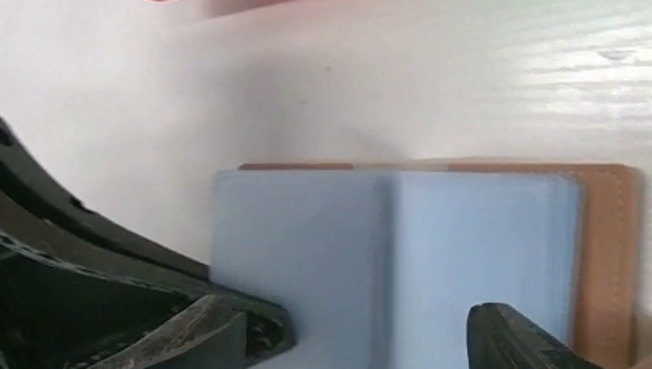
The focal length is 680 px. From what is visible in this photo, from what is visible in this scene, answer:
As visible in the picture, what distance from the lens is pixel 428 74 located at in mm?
228

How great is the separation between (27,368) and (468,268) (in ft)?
0.426

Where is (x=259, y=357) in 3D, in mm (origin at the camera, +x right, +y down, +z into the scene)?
(-21, 55, 216)

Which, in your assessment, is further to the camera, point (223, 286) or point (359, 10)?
point (359, 10)

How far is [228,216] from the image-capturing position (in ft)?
0.734

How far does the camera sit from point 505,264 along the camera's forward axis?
7.76 inches

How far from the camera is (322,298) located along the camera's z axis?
0.222 meters

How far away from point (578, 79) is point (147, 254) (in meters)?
0.140

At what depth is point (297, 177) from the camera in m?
0.223

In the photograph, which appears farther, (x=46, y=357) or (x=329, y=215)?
(x=329, y=215)

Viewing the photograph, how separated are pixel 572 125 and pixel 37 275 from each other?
6.21 inches

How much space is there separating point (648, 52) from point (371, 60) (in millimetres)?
95

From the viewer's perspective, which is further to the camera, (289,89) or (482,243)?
(289,89)

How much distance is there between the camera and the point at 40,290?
0.195 m

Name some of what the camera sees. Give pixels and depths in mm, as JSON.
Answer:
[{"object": "card holder", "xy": [610, 268], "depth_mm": 182}]

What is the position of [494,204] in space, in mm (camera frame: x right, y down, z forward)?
(51, 6, 200)

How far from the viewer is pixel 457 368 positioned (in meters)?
0.208

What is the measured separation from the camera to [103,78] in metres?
0.368
